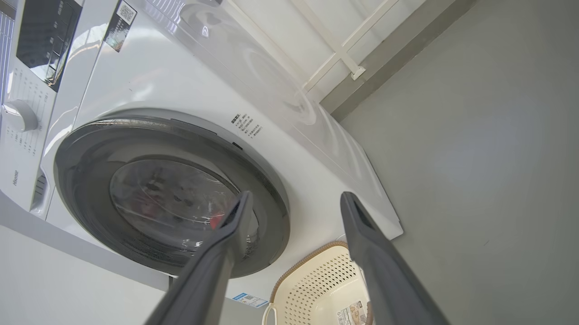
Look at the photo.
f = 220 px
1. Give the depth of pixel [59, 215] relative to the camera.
Roughly 19.8 inches.
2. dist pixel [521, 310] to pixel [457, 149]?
14.6 inches
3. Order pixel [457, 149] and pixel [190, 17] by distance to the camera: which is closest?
I'd say pixel [190, 17].
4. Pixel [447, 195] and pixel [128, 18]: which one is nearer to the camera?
Pixel [128, 18] is closest.
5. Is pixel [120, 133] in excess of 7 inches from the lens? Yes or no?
Yes.
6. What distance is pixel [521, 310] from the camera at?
Estimated at 12.4 inches.
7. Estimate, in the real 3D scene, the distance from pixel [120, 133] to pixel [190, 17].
That's roughly 9.1 inches.
